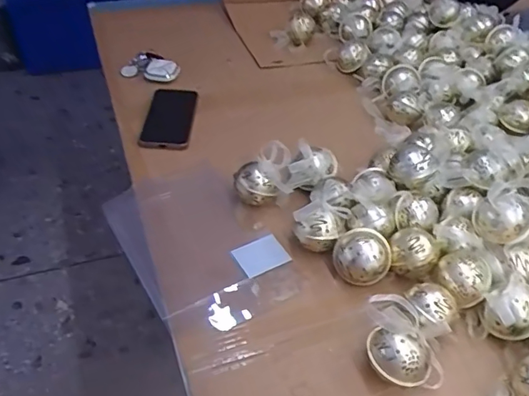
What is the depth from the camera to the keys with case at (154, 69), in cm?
82.0
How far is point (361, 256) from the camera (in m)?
0.511
